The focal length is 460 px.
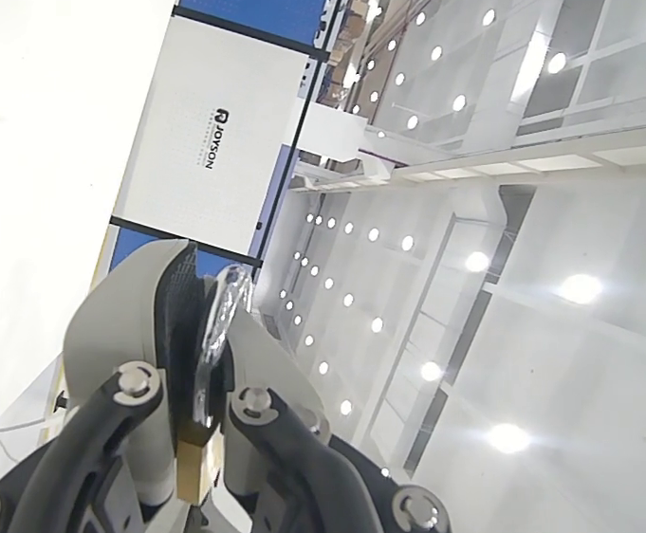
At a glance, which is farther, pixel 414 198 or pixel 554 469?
pixel 414 198

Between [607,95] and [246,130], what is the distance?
11.946 feet

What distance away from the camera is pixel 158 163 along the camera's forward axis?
2.77 meters

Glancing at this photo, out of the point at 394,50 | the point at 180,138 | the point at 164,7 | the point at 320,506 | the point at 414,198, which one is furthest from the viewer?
the point at 394,50

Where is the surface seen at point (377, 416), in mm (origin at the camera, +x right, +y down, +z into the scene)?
(749, 2096, 6584)

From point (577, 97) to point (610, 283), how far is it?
1.82 meters

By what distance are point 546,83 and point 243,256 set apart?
13.473 feet

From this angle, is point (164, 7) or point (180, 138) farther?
point (180, 138)

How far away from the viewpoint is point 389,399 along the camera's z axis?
651.7 cm

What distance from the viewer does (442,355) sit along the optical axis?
6.02 metres

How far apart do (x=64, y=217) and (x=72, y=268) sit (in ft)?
0.38

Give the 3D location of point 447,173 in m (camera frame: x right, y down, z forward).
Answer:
(1.506, -1.157, 6.232)

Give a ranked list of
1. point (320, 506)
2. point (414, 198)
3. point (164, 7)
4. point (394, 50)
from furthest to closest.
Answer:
1. point (394, 50)
2. point (414, 198)
3. point (164, 7)
4. point (320, 506)

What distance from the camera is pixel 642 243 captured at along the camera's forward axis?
4.53 meters

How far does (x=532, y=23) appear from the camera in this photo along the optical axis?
543.3 cm

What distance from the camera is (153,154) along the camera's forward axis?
2755mm

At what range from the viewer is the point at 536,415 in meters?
4.78

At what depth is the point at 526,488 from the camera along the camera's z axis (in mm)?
4612

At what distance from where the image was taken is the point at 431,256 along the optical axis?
258.96 inches

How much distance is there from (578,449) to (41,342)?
4869mm

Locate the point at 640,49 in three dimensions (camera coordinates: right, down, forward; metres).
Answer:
(2.712, -1.863, 4.534)

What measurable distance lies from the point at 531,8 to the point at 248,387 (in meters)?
6.45

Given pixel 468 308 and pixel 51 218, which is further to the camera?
pixel 468 308
